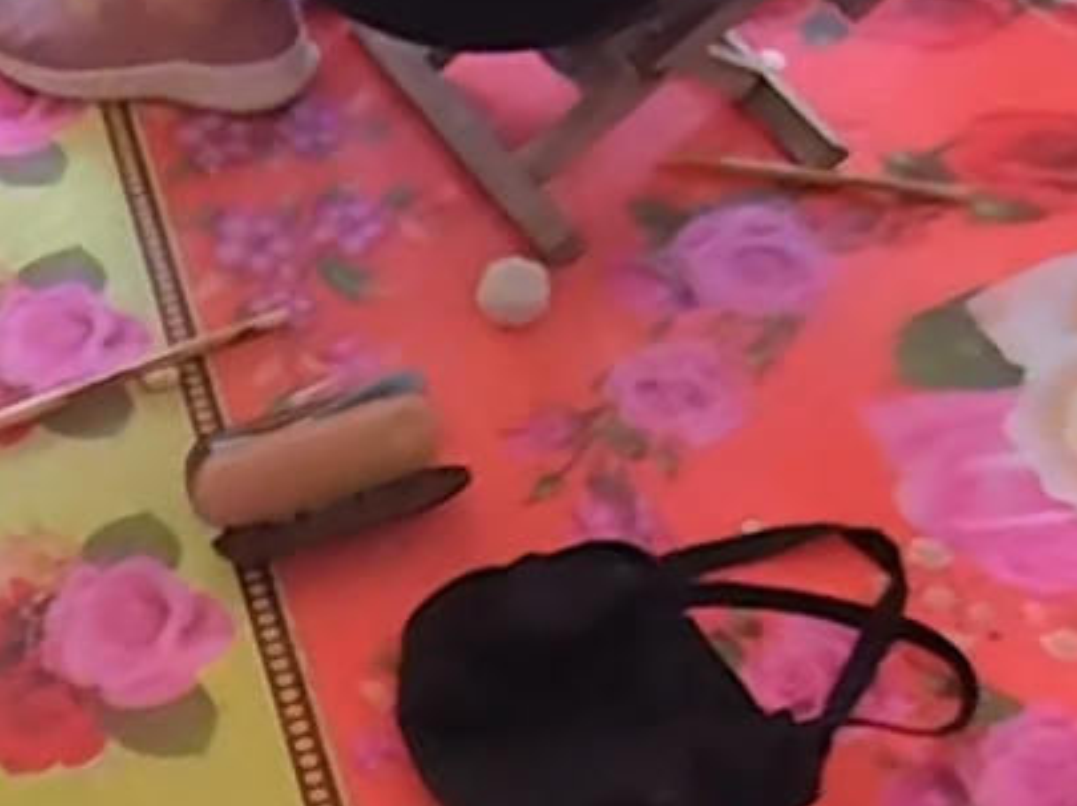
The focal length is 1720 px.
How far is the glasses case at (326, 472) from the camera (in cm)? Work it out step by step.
Opposite edges: (191, 509), (439, 424)
Physical span: about 15.8 cm
Apparent span = sqrt((439 - 191)^2 + (509 - 424)^2) = 262 px
Distance from the camera = focal length * physical span / apparent span = 1720 * 15.8 / 262 = 103.7 cm
